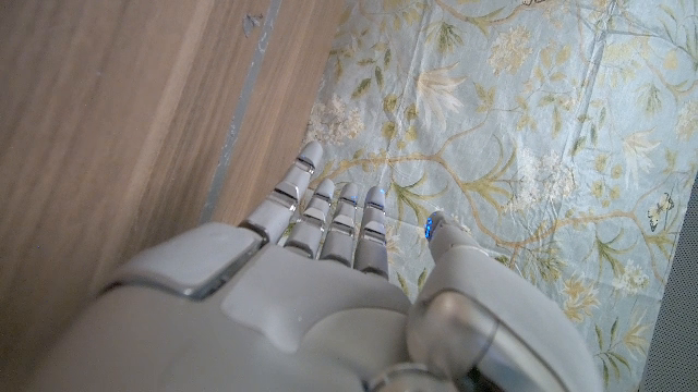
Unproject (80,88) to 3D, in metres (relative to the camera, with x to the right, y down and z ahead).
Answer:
(-0.114, -0.044, 0.101)

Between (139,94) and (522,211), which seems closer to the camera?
(139,94)

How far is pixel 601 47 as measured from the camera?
0.47 metres

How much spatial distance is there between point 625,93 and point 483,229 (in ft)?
1.23

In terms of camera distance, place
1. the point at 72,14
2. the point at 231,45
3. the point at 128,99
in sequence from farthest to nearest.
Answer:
the point at 231,45 → the point at 128,99 → the point at 72,14

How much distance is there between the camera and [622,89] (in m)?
0.48

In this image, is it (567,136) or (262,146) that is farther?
(567,136)

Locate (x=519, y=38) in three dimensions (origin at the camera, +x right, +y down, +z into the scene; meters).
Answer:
(0.314, -0.291, 0.459)

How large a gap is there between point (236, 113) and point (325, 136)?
27.2cm

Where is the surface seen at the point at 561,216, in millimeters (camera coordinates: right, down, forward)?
(414, 22, 483)

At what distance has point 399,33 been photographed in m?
0.48

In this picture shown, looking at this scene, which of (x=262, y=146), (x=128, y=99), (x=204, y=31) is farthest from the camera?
(x=262, y=146)

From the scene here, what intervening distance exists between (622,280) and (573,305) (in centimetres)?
12.7

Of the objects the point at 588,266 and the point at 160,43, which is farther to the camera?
the point at 588,266

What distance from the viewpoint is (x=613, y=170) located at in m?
0.49

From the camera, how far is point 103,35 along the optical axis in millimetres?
103

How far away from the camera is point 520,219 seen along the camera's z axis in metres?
0.48

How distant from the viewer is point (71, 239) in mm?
114

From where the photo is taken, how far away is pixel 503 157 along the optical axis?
46.9 centimetres

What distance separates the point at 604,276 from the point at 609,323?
0.326 feet

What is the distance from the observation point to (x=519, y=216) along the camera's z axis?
47.9 cm

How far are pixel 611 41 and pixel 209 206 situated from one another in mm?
736

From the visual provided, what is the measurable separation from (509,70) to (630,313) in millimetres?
550
